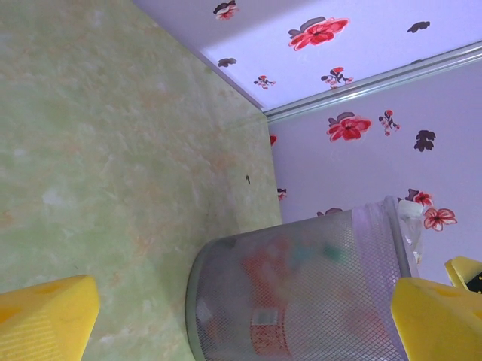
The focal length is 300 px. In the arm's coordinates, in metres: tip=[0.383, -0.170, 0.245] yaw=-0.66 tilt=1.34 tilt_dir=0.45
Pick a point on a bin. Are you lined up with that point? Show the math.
Bin: at (301, 286)
Where the gripper would land if it went straight down: left of the picture
Gap right in the picture ≈ 0.239 m
Gap up in the picture ≈ 0.048 m
Picture right, in the arm's axes = (cos(yaw), sin(yaw)) = (cos(-0.66), sin(-0.66)) = (0.790, -0.613)
Picture up, in the arm's axes = (-sin(yaw), cos(yaw)) = (0.613, 0.790)
Move = gap right × picture right + gap up × picture up = 0.239 × (0.790, -0.613) + 0.048 × (0.613, 0.790) = (0.218, -0.109) m
Goal = tip + move = (0.383, -0.170) + (0.218, -0.109) = (0.601, -0.279) m
Distance to move = √(0.218² + (-0.109)²) = 0.244 m
Lined up (within 0.02 m)? 0.244 ≥ 0.02, so no
